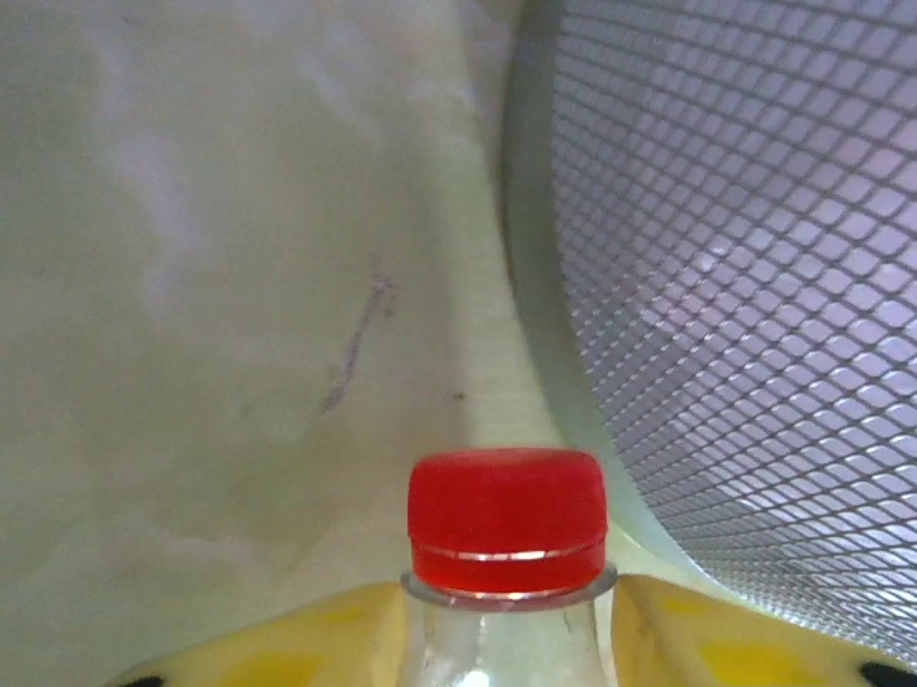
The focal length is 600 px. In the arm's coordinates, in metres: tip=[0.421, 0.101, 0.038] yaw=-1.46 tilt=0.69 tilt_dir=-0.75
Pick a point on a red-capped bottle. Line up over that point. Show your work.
Red-capped bottle: pixel (505, 517)
Where the gripper would land: (509, 607)
Offset right in the image ≈ -0.010 m
Offset up in the image ≈ 0.019 m
Image right, in the arm's axes = (cos(yaw), sin(yaw)) = (cos(-1.46), sin(-1.46)) = (0.111, -0.994)
Image up, in the arm's axes = (-sin(yaw), cos(yaw)) = (0.994, 0.111)
Move = offset right × image right + offset up × image up = -0.010 × (0.111, -0.994) + 0.019 × (0.994, 0.111) = (0.018, 0.012) m
Target = tip + move = (0.421, 0.101) + (0.018, 0.012) = (0.439, 0.113) m
Length of the move = √(0.018² + 0.012²) = 0.022 m
Lined up before the move (within 0.02 m)? 0.022 ≥ 0.02, so no
